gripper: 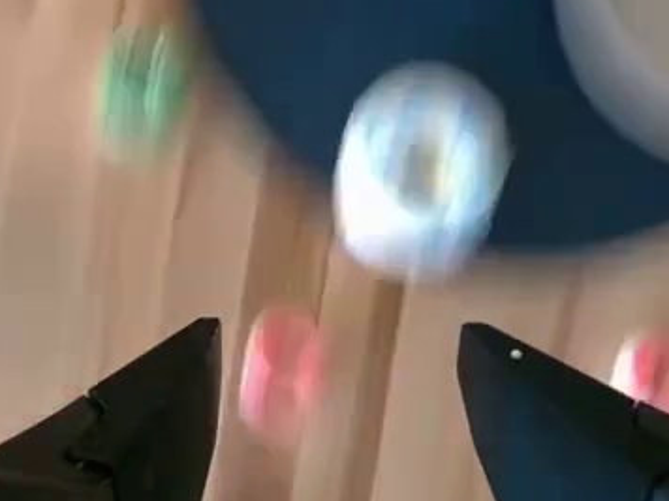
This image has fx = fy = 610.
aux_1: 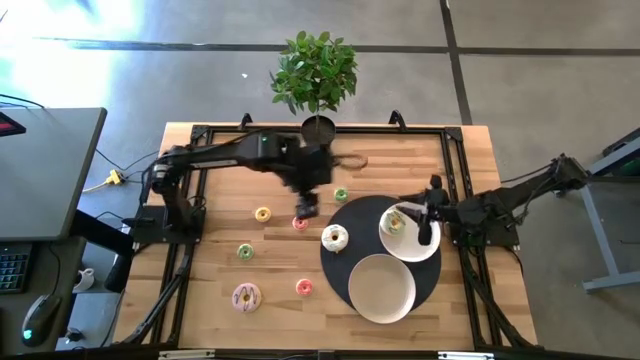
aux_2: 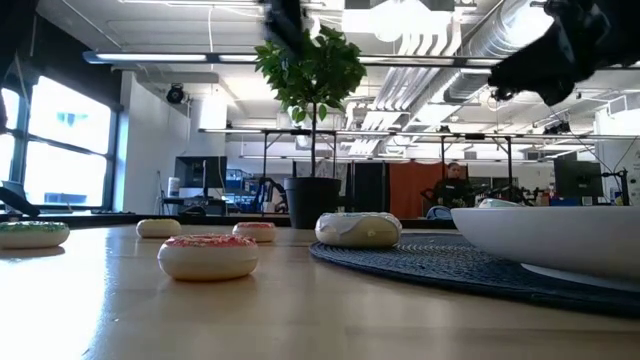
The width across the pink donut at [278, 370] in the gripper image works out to 1.7 inches.
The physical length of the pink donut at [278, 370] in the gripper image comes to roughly 3.0 inches.
